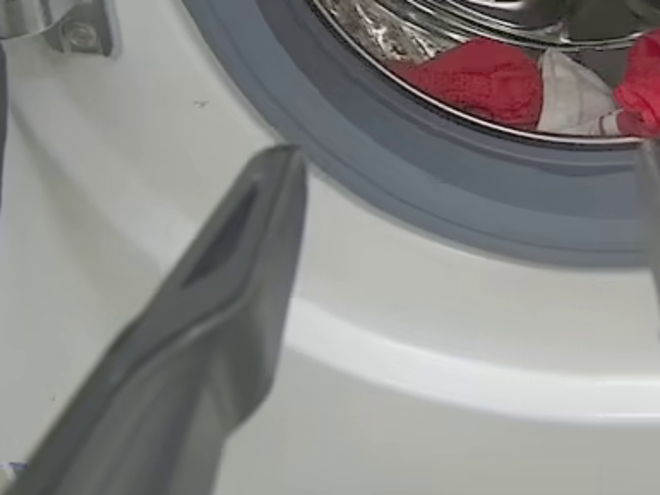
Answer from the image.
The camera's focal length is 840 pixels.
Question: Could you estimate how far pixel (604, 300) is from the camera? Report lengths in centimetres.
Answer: 38.8

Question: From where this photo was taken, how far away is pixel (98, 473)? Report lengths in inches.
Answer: 3.0

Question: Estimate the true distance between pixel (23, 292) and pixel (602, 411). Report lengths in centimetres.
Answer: 28.0

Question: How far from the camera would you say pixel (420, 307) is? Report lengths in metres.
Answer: 0.415

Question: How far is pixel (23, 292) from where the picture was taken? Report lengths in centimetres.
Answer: 43.2

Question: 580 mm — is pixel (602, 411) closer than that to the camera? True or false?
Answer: true

